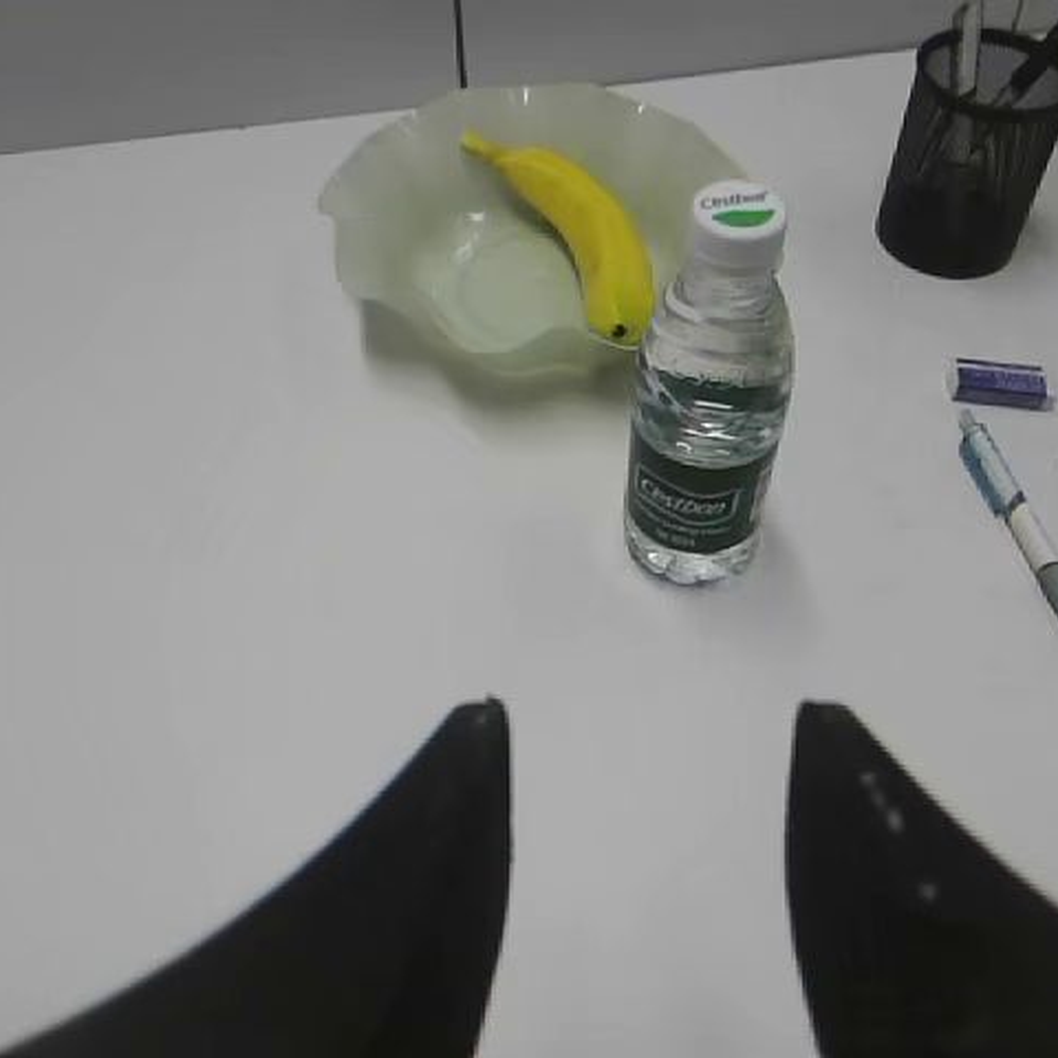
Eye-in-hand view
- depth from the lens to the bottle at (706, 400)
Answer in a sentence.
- Measured from the camera, the bottle at (706, 400) is 0.375 m away.
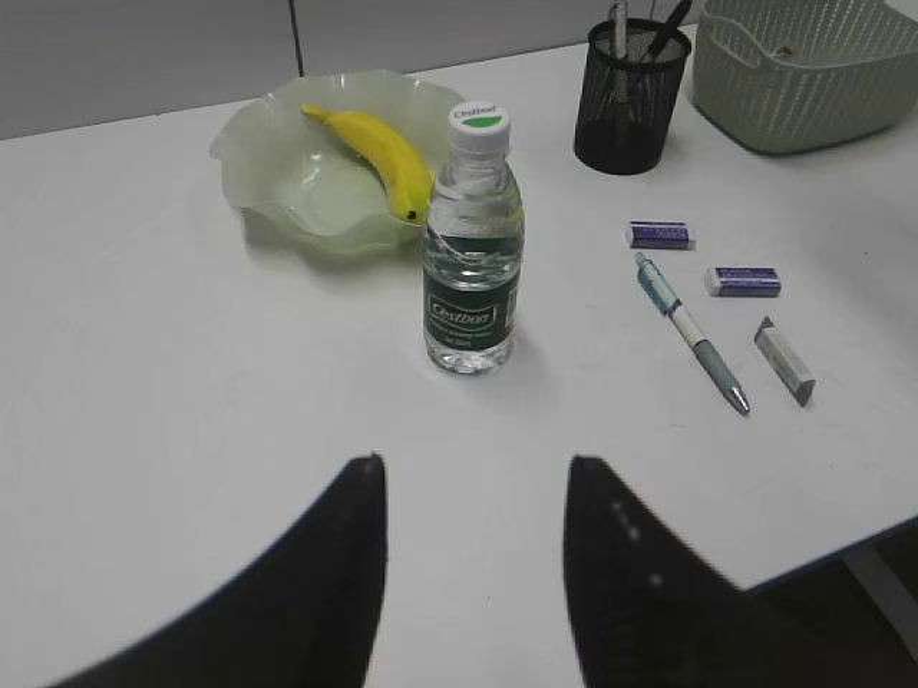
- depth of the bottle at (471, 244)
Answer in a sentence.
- Measured from the camera, the bottle at (471, 244) is 0.375 m away.
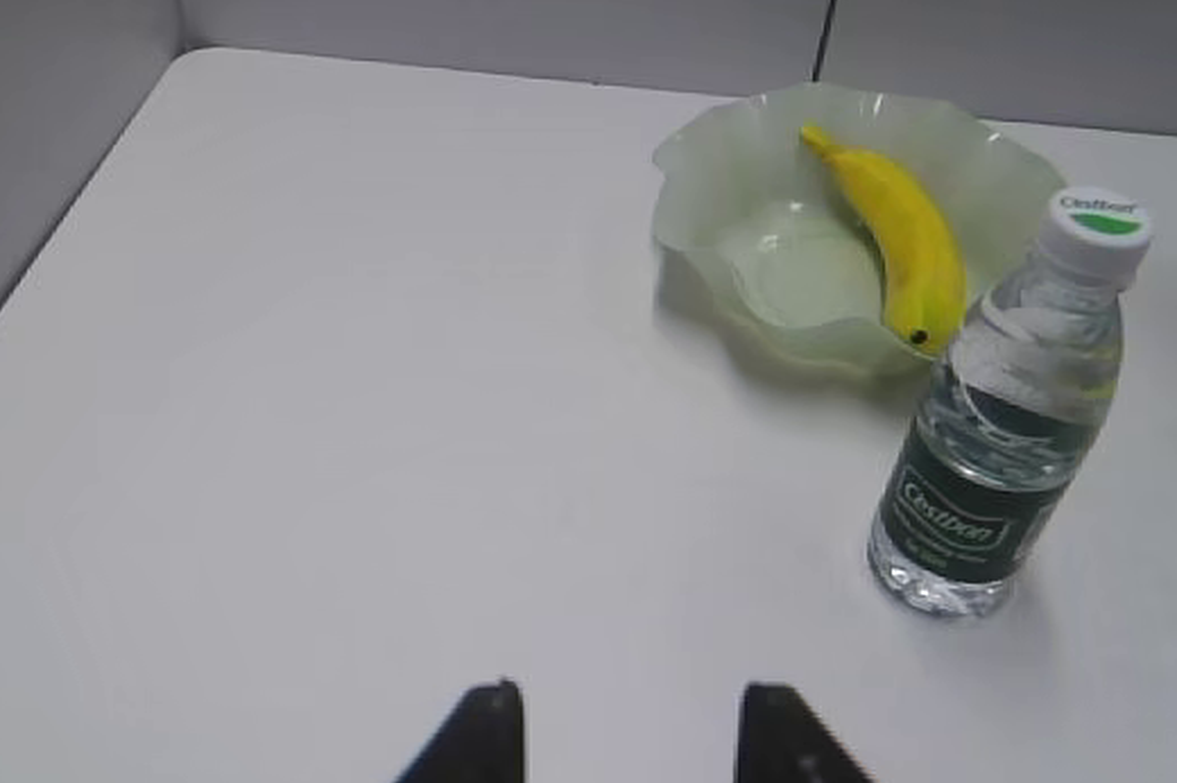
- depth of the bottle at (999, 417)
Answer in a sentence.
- Measured from the camera, the bottle at (999, 417) is 0.364 m away.
